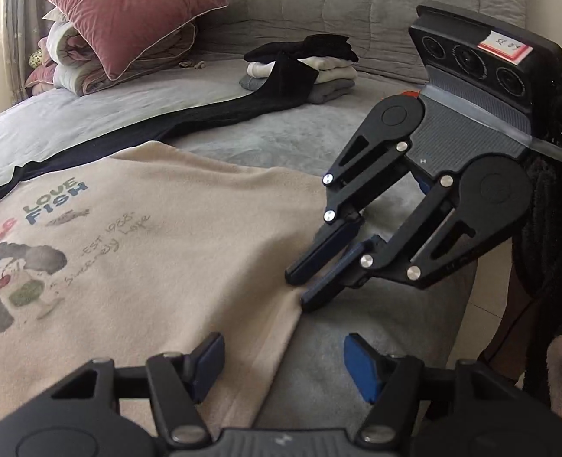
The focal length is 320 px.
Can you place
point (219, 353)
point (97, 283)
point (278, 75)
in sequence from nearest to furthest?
point (219, 353) < point (97, 283) < point (278, 75)

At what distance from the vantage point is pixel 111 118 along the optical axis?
1.799 feet

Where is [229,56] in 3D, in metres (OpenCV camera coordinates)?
(-0.182, -0.613, 1.025)

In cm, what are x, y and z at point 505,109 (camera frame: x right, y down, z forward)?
(11.5, -6.6, 13.0)

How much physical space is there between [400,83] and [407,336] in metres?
0.74

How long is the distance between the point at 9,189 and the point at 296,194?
385 millimetres

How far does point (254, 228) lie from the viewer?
0.25 m

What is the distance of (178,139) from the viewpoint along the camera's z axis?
415mm

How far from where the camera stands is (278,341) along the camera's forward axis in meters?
0.17

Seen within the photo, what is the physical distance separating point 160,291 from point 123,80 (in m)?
1.00

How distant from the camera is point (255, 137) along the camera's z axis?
410 millimetres

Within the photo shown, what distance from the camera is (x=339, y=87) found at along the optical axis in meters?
0.61

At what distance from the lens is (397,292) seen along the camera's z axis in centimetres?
20.0

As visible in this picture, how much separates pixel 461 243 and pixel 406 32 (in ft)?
2.60

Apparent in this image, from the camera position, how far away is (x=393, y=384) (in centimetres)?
8.0

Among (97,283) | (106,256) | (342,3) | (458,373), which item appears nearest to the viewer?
(458,373)

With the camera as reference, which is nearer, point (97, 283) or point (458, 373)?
point (458, 373)

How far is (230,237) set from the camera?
0.24m

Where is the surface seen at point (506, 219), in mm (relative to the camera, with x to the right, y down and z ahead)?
(108, -8, 129)

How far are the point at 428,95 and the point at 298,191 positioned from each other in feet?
0.47

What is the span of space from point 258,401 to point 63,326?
13.3 cm

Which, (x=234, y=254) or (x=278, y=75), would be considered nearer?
(x=234, y=254)

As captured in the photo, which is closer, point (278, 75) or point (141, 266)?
point (141, 266)
